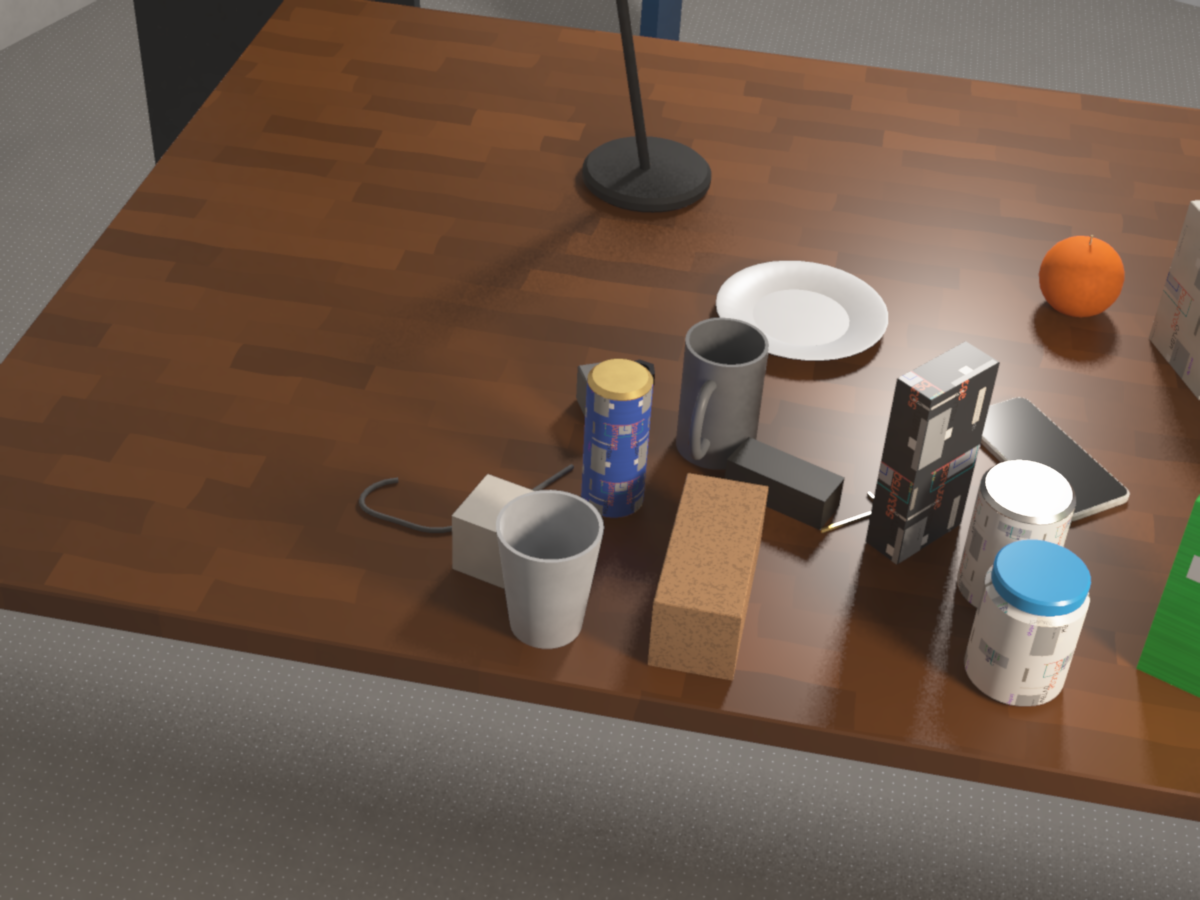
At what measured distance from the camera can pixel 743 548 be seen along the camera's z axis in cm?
133.6

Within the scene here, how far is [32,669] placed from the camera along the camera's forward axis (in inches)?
98.64

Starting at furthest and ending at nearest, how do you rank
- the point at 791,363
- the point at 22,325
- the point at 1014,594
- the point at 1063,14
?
the point at 1063,14, the point at 22,325, the point at 791,363, the point at 1014,594

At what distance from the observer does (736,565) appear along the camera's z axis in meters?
1.32

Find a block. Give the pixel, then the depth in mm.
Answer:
(787, 482), 1455 mm

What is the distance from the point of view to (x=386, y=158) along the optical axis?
1896 mm

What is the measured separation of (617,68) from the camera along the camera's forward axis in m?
2.08

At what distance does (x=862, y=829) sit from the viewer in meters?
2.35

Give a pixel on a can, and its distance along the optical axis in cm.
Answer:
(1013,517), 132.0 cm

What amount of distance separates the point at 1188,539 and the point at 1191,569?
0.03m

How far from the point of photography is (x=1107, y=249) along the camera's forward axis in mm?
1684

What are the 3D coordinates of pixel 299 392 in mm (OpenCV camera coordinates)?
(-273, -52, 1571)

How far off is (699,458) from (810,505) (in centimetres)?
10.3

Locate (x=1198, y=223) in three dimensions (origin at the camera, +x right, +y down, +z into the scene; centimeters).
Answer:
(54.9, -20.8, 158.9)

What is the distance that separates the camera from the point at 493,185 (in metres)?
1.86

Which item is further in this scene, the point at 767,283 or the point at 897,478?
the point at 767,283

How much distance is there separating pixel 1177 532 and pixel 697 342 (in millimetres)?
440

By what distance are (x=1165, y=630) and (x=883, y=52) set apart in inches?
119.66

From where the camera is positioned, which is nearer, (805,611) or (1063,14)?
(805,611)
